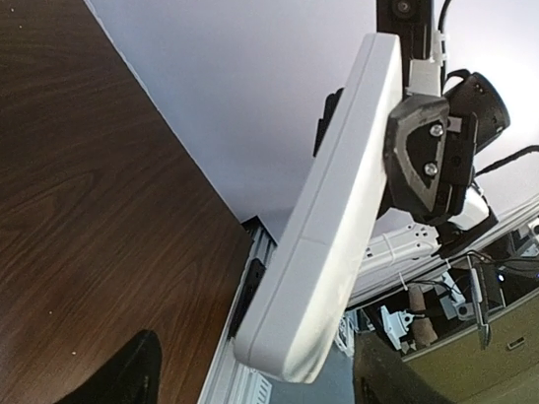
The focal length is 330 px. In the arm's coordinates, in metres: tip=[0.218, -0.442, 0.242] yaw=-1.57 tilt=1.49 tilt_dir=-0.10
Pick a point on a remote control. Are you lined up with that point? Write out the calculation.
Remote control: pixel (338, 217)
Going straight down, the gripper lands at: (256, 349)
Error right in the image ≈ -0.019 m, after correcting for the viewing angle (in raw pixels, the point is right of the landing spot)
Error up in the image ≈ 0.016 m
Image right, in the arm's axes = (cos(yaw), sin(yaw)) = (cos(-1.57), sin(-1.57)) = (0.001, -1.000)
Image up, in the arm's axes = (-sin(yaw), cos(yaw)) = (1.000, 0.001)
Move = error right · image right + error up · image up = -0.019 · (0.001, -1.000) + 0.016 · (1.000, 0.001) = (0.016, 0.019) m
Goal = tip + move = (0.218, -0.442) + (0.016, 0.019) = (0.234, -0.423) m
Distance to move = √(0.016² + 0.019²) = 0.025 m
Lined up (within 0.02 m)? 0.025 ≥ 0.02, so no
